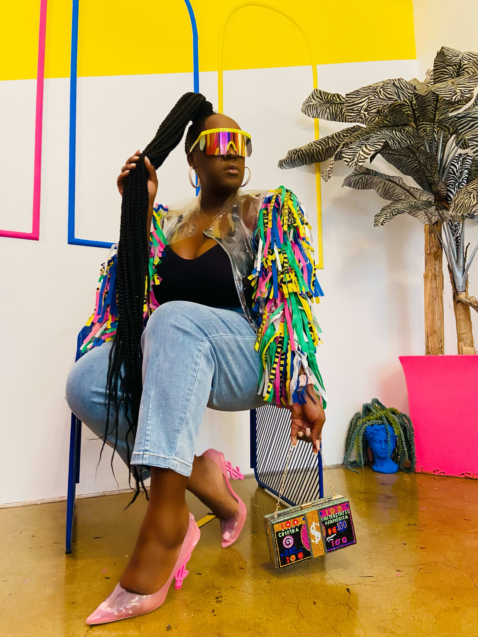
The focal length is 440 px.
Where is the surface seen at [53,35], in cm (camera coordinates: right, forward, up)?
(-74, 176, 113)

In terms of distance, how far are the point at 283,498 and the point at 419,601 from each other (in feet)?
2.27

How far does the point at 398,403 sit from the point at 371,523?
3.21ft

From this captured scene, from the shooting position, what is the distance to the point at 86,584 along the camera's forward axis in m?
0.94

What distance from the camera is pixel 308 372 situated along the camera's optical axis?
3.29ft

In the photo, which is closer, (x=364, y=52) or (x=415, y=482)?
(x=415, y=482)

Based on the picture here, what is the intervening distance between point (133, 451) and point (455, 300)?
158cm

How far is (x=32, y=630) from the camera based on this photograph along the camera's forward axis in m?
0.78

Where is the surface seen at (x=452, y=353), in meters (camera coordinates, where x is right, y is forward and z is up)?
(1.06, 2.21, -0.18)

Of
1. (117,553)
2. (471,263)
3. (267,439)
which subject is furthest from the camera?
(471,263)

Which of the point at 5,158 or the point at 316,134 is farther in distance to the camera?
the point at 316,134

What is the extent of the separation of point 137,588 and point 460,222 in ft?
5.90

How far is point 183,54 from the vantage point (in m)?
1.95

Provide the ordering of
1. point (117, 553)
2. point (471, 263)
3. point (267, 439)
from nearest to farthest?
point (117, 553) → point (267, 439) → point (471, 263)

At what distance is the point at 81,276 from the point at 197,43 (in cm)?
118

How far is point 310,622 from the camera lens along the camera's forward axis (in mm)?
784

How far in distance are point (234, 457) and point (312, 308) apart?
952 mm

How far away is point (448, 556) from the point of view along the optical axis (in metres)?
1.04

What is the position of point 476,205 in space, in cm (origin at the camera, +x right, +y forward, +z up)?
(88, 164, 42)

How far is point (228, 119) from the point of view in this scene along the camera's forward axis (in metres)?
1.30

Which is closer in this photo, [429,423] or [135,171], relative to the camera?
[135,171]

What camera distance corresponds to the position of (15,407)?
157cm

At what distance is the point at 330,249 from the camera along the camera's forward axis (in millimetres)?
2133
